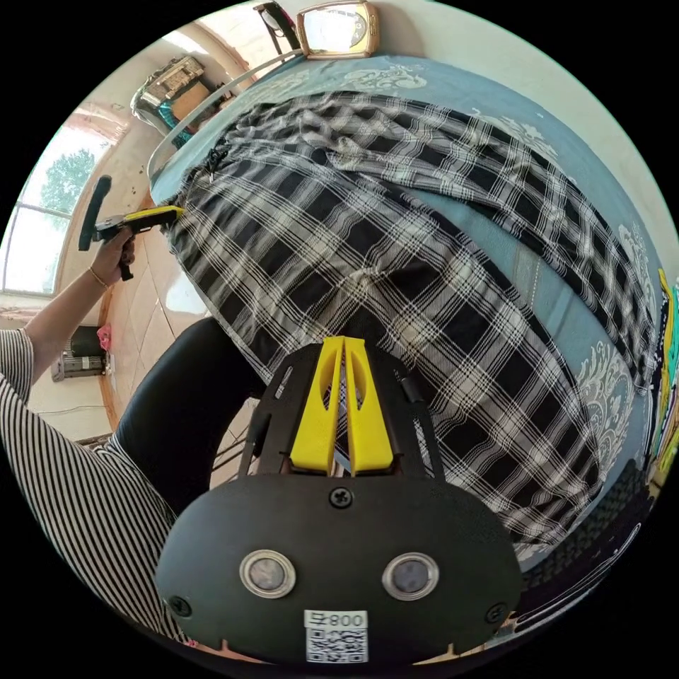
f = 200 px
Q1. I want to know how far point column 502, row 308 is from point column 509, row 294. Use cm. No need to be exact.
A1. My estimate is 2 centimetres.

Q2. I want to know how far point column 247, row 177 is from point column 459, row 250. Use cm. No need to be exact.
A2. My estimate is 36 centimetres.

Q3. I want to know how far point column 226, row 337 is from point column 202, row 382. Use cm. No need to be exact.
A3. My estimate is 8 centimetres.

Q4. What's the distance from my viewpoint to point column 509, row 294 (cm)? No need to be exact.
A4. Depth: 17 centimetres.

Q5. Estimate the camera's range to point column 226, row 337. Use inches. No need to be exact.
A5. Somewhere near 10 inches.

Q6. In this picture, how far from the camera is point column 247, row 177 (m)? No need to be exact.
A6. It's roughly 0.26 metres from the lens.

